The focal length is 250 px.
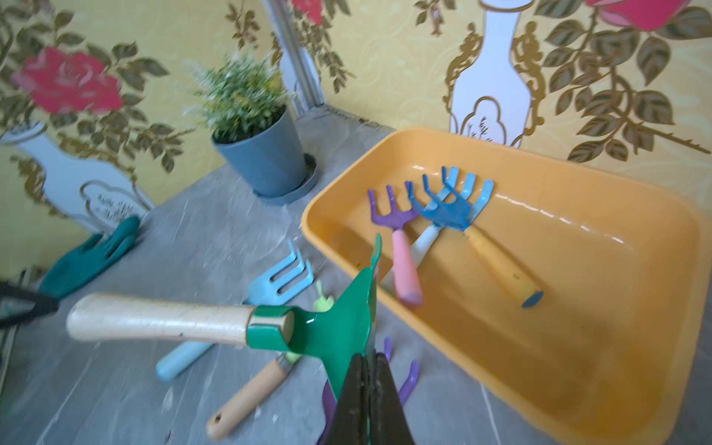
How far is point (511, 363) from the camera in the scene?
0.235 m

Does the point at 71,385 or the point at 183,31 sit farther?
the point at 183,31

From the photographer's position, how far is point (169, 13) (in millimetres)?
474

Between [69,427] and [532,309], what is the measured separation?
0.540 meters

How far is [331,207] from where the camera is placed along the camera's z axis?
1.190 feet

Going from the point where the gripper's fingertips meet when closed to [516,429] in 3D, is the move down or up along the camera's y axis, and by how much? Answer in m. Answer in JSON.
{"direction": "down", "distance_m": 0.109}

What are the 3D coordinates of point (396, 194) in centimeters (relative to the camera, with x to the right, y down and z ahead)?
(5.8, -4.5, 40.8)

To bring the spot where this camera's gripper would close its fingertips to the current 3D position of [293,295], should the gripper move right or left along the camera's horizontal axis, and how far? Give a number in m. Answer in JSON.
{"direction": "left", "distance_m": 0.090}

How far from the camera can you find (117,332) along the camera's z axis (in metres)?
0.139

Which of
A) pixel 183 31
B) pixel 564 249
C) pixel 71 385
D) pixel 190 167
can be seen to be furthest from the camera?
pixel 190 167

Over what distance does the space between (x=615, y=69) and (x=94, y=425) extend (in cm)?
68.7

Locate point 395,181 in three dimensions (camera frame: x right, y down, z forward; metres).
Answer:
(0.060, -0.067, 0.426)

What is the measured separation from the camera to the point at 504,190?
1.125 ft

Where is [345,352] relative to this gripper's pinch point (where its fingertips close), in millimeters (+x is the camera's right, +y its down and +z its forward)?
(-7, 0, 10)

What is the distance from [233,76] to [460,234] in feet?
1.294

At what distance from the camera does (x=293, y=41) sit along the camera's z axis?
0.626m

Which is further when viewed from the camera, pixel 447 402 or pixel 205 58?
pixel 205 58

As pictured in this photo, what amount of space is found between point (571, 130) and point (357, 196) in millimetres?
294

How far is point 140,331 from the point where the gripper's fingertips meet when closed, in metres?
0.130

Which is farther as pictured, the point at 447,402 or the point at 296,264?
the point at 296,264

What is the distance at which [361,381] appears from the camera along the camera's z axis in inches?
3.11

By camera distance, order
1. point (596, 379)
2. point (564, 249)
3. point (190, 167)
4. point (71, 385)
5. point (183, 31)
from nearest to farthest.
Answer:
point (596, 379)
point (564, 249)
point (71, 385)
point (183, 31)
point (190, 167)

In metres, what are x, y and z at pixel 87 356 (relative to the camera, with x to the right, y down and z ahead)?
(-0.385, 0.174, 0.351)

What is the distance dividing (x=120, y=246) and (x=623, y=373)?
0.737 meters

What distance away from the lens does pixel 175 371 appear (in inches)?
11.64

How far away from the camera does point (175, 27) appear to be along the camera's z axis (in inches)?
19.32

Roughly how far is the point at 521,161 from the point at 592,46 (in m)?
0.124
